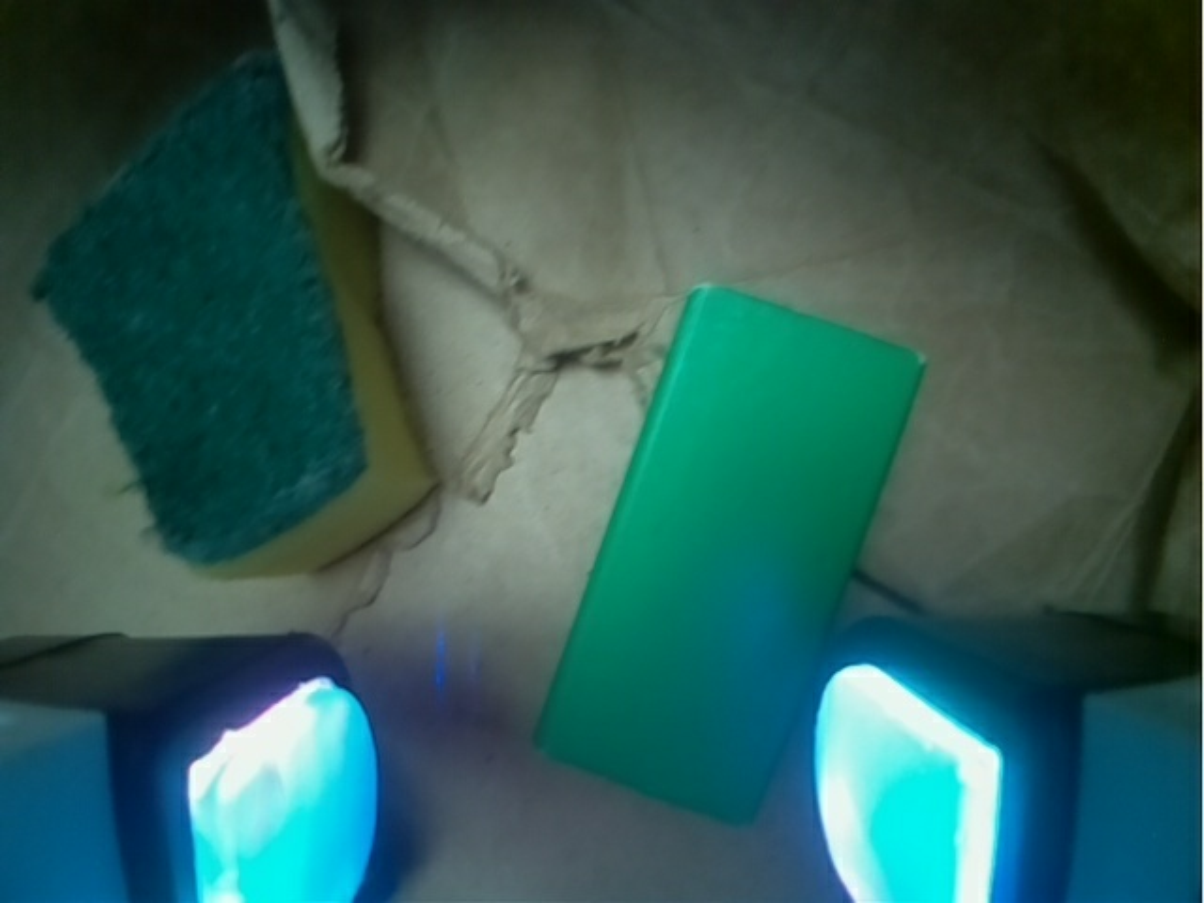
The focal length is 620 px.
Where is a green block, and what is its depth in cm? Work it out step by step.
Pixel: (779, 409)
Endpoints: (644, 790), (812, 319)
Size in pixels = √((812 - 644)² + (790 - 319)²) = 500 px
Actual size ≈ 5.8 cm
Distance from the camera = focal length × actual size / size in pixels = 620 × 5.8 / 500 = 7.2 cm
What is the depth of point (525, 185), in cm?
9.1
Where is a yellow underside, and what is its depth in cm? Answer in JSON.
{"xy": [396, 480], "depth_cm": 7.8}
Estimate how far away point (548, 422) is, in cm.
9.2
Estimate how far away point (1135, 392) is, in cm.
8.2
